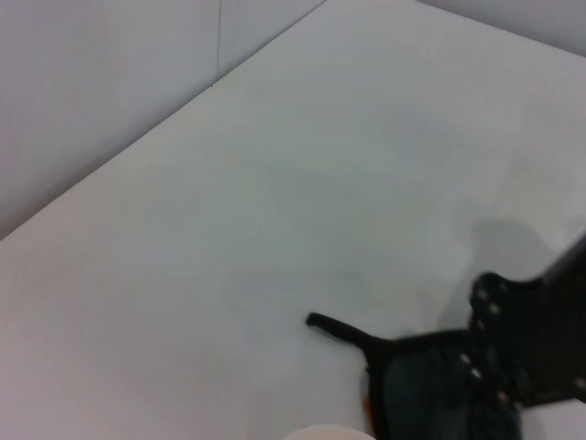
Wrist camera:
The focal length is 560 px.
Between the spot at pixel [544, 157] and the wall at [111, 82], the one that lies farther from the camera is the spot at pixel [544, 157].
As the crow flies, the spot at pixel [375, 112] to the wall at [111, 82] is 276 millimetres.
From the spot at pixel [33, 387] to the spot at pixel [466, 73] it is 580 millimetres.
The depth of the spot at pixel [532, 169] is 562 millimetres.
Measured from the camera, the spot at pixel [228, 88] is 594 millimetres away.
